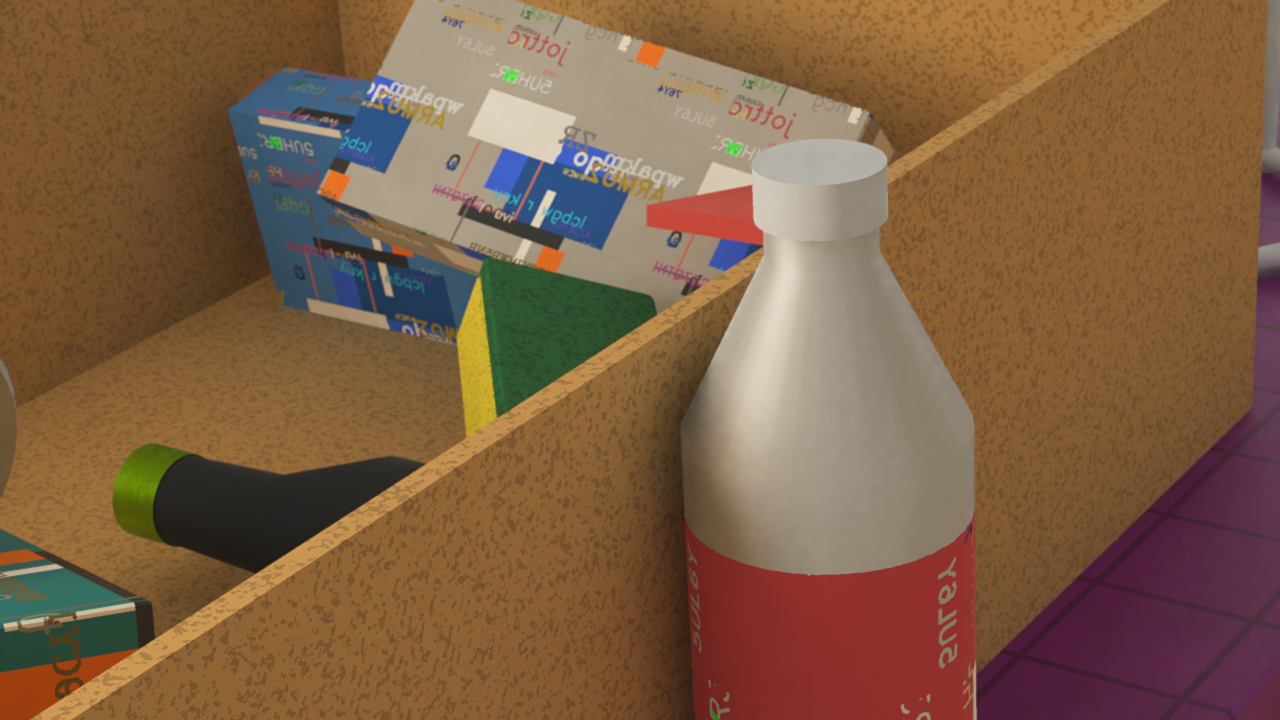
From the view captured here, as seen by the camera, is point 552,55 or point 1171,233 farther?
point 552,55

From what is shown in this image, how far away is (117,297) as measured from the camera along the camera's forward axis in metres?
1.078

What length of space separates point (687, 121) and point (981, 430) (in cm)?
18.0

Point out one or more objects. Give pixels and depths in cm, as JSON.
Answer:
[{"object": "box", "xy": [561, 146], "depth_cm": 95.0}]

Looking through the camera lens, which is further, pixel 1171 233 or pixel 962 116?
pixel 962 116

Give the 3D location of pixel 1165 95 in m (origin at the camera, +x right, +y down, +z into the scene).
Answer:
(0.162, -0.082, 0.879)

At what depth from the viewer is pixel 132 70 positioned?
106.2cm

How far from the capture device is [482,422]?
0.827m

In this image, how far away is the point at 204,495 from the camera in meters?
0.876

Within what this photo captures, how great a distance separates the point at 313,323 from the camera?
1.102m

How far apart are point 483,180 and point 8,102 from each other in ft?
0.602

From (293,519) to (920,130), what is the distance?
0.983 feet

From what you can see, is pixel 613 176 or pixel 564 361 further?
pixel 613 176

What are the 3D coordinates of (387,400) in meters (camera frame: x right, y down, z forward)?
(-0.092, 0.015, 1.033)

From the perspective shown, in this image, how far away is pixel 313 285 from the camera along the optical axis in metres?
1.103

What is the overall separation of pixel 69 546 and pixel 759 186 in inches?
15.45

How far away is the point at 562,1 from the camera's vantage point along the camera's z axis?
109.2cm

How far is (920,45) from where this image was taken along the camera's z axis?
39.75 inches
